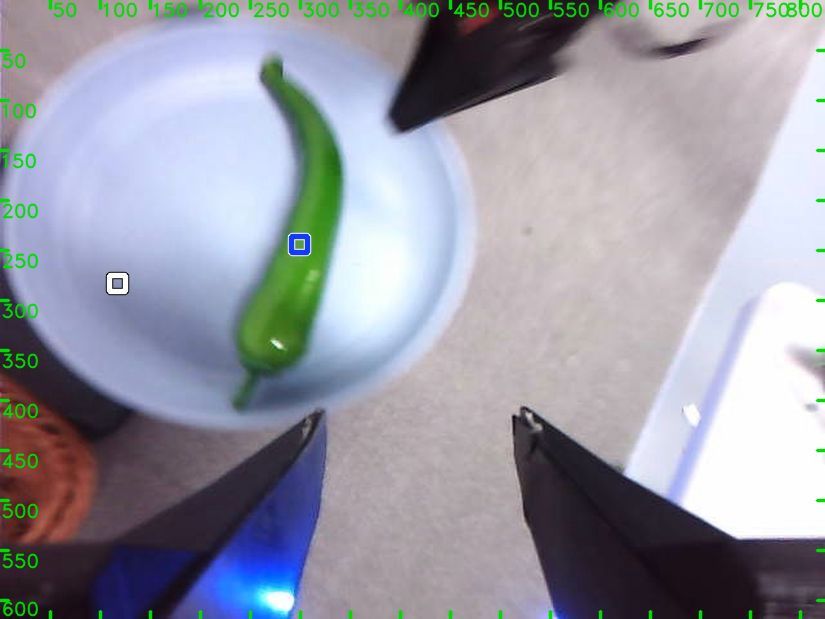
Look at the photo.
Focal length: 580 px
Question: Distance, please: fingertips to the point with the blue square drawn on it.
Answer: 15.0 cm.

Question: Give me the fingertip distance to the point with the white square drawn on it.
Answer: 19.2 cm.

